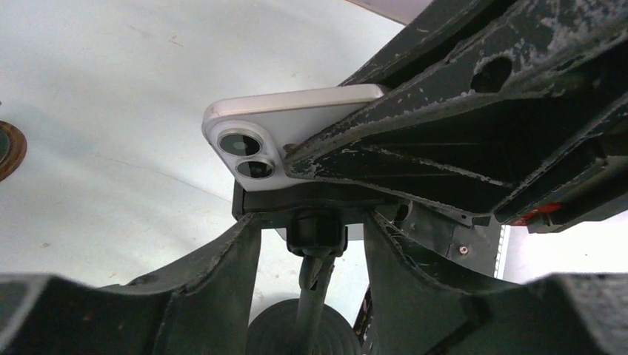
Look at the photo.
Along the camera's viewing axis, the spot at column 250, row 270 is 121 millimeters out.
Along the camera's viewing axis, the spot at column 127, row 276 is 321 millimeters out.
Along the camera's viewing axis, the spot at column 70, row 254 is 323 millimeters out.
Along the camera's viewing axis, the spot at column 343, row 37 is 525 millimeters out.
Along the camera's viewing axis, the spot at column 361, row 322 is 330 millimeters out.
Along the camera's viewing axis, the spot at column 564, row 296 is 33 millimeters out.
